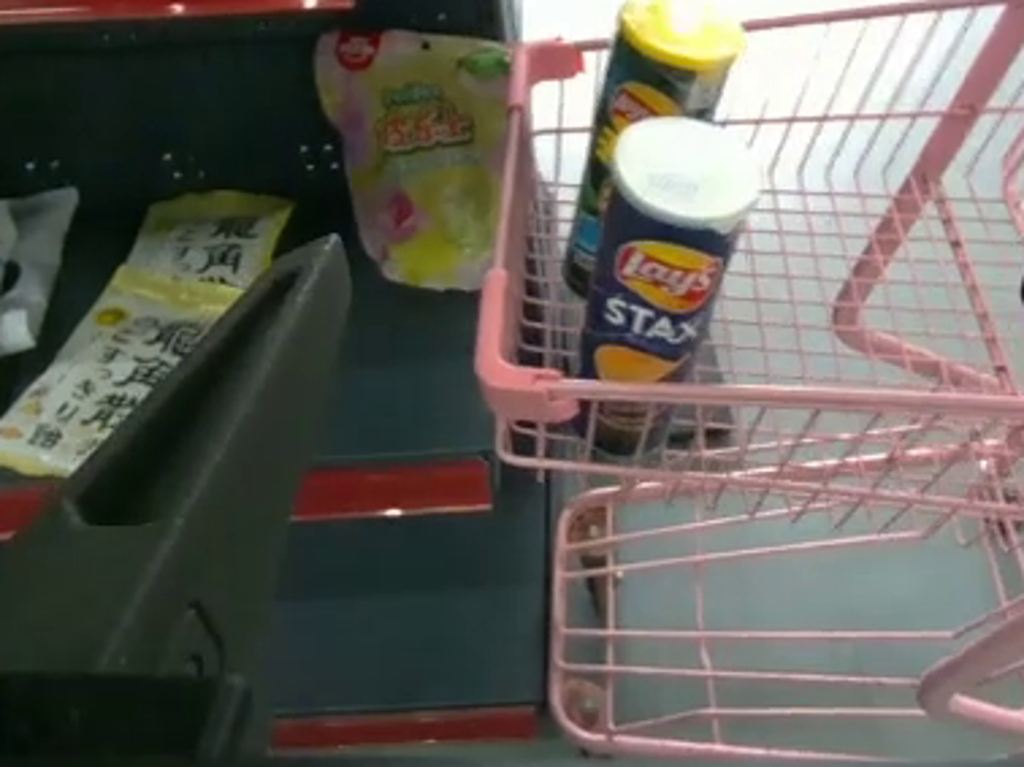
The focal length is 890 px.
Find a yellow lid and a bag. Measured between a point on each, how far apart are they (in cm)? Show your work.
Yellow lid: at (675, 28), depth ≈ 47.1 cm
Bag: at (410, 85), depth ≈ 67.4 cm
Offset in the image plane ≈ 18.8 cm
Depth offset = 67.4 − 47.1 = 20.3 cm
Total distance = √(offset in the image plane² + depth offset²) = √(18.8² + 20.3²) = 27.7 cm
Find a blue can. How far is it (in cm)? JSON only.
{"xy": [686, 180], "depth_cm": 39.0}
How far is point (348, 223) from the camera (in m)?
0.80
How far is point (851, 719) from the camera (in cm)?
100.4
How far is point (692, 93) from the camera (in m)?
0.48
